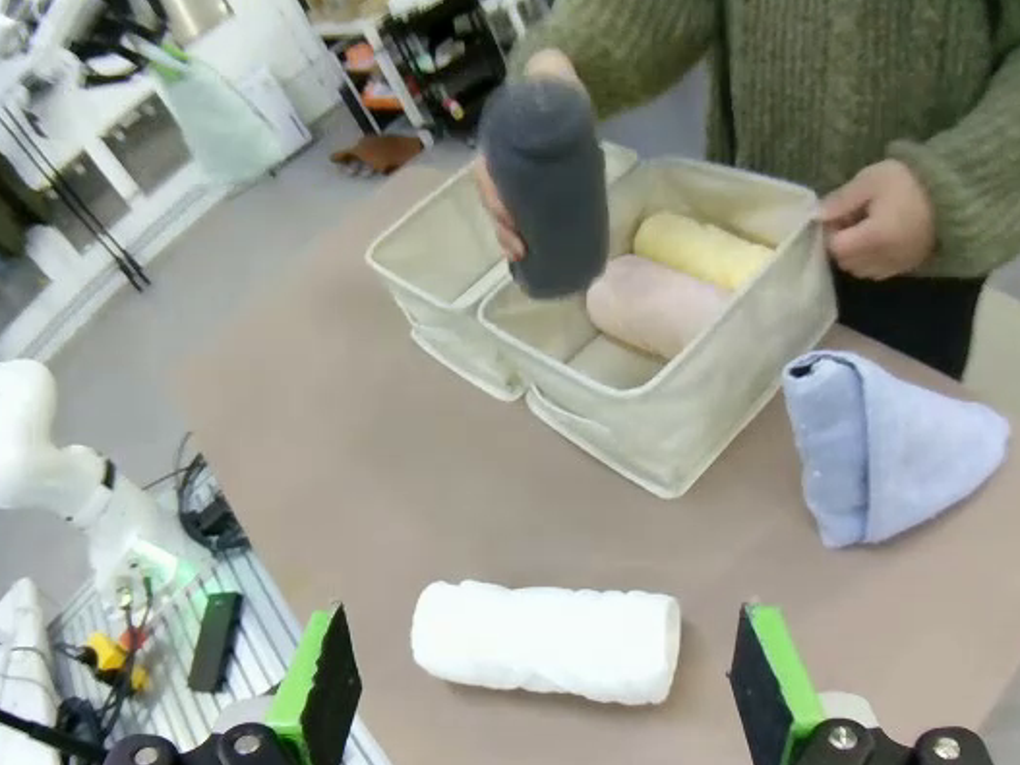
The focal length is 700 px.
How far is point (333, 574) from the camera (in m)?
0.71
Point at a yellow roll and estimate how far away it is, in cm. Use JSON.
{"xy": [672, 241], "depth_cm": 69.6}
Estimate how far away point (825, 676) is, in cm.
47.6
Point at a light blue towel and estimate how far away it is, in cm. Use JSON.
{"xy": [891, 450], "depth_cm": 44.5}
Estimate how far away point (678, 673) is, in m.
0.52
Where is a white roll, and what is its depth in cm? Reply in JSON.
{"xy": [602, 647], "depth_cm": 47.5}
